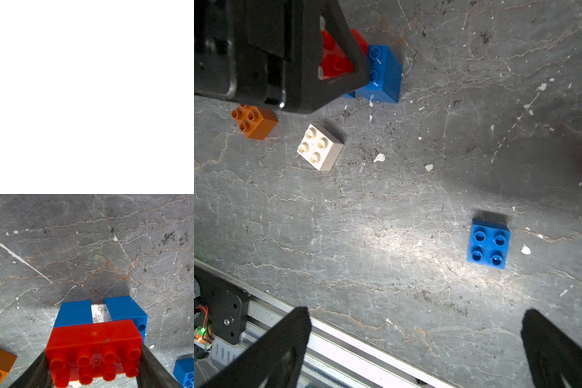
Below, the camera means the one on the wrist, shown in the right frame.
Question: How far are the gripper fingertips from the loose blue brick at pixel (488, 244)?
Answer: 0.106m

